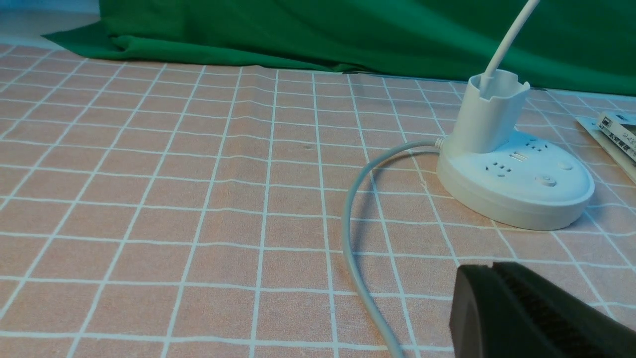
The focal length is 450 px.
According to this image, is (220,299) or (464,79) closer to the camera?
(220,299)

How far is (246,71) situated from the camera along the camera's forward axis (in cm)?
60.4

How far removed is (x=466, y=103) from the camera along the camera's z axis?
0.404m

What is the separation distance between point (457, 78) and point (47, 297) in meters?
0.570

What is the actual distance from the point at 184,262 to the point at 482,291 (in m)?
0.246

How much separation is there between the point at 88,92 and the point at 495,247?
0.454 metres

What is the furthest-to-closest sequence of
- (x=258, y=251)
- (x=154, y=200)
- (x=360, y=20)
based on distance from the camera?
(x=360, y=20)
(x=154, y=200)
(x=258, y=251)

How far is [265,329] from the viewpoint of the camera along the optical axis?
0.884 ft

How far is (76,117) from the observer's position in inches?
18.06

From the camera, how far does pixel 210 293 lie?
0.288 metres

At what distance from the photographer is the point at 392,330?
0.913 ft

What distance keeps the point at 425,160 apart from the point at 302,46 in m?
0.283

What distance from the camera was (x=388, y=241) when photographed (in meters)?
0.346

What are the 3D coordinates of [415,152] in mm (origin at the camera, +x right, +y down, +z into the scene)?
(100, -33, 467)

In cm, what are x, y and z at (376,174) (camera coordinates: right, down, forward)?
(5.4, -1.0, 42.6)

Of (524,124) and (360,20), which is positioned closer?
(524,124)

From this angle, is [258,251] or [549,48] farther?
[549,48]

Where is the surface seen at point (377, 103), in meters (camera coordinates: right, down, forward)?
(0.072, -0.101, 0.562)

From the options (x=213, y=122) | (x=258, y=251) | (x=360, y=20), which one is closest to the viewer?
(x=258, y=251)

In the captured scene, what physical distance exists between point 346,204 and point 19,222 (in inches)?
9.49

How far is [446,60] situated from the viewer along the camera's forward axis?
25.37 inches

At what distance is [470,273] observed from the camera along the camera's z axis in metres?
0.109

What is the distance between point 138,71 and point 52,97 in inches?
4.42
